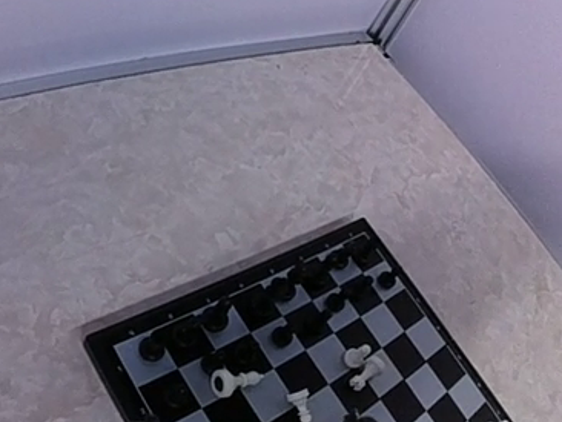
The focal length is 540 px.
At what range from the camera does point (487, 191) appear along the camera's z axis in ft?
2.153

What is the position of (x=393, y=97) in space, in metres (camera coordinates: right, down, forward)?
(0.149, -0.147, 0.692)

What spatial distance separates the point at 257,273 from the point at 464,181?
0.340 meters

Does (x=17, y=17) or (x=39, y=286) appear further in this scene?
(x=17, y=17)

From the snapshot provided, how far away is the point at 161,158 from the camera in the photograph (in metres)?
0.474

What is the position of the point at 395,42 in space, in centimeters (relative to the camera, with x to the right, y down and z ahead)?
(18.3, -26.3, 81.5)

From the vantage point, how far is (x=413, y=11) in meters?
0.771

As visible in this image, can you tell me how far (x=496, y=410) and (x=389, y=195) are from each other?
0.248 m

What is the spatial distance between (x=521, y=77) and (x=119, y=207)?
556 millimetres

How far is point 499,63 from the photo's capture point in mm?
696

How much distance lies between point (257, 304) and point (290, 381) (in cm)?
6.3

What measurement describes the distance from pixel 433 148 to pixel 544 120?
0.173 m

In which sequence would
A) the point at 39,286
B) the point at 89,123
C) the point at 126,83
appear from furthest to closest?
the point at 126,83 > the point at 89,123 > the point at 39,286

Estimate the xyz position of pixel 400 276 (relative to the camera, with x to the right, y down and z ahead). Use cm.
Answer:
(10.8, 6.0, 48.5)

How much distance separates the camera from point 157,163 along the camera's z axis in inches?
18.48

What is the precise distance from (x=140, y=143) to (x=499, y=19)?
1.685 ft

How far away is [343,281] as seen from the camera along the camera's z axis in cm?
45.4

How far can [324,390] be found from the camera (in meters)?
0.387

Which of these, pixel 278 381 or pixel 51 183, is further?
pixel 51 183

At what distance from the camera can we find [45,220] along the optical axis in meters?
0.392

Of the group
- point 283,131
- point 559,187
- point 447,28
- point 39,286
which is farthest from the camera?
point 447,28

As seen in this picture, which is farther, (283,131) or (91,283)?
(283,131)

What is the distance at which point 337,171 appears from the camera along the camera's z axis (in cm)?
56.0
